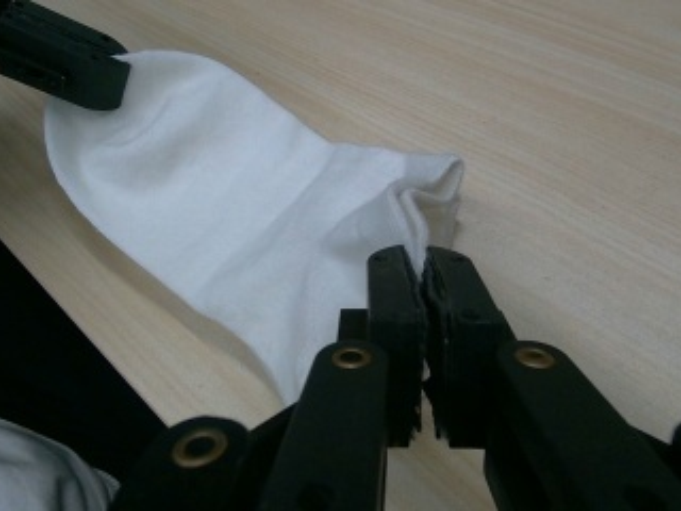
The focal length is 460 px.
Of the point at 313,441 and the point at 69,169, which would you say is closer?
the point at 313,441

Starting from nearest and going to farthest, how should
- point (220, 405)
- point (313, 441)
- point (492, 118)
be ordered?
point (313, 441)
point (220, 405)
point (492, 118)

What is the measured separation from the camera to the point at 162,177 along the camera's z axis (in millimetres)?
186

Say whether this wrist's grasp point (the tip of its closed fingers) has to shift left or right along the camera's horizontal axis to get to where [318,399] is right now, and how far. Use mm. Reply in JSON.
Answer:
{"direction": "left", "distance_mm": 20}

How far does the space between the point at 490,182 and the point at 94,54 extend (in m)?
0.152

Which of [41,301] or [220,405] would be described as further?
[41,301]

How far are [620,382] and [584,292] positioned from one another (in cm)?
2.9

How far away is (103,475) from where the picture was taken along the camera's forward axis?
240 mm

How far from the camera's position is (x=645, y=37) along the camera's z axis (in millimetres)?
179

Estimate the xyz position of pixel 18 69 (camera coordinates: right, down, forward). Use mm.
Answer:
(-112, -65, 169)

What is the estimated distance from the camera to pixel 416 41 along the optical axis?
209 millimetres

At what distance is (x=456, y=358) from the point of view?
0.074 meters

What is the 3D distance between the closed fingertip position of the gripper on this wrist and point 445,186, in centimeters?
3.9

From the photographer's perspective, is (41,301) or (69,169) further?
(41,301)

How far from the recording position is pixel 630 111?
0.167 m

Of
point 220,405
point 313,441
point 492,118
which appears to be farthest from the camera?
point 492,118

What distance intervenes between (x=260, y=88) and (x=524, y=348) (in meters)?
0.187

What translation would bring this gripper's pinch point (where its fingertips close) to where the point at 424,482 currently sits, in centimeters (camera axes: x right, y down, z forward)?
(0.7, 5.9, 2.0)

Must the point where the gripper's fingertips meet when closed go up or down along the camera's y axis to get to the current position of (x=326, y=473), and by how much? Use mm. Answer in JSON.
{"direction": "down", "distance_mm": 17}

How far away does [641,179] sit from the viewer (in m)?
0.154

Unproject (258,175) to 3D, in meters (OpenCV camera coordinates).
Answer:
(-0.032, -0.032, 0.186)

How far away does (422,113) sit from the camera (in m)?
0.190

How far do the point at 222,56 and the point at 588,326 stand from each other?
0.207 meters

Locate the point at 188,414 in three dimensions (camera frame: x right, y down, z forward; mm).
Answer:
(-51, 53, 159)

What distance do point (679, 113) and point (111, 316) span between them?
22.7 cm

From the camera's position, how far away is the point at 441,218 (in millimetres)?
139

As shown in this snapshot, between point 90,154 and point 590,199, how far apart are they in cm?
18.8
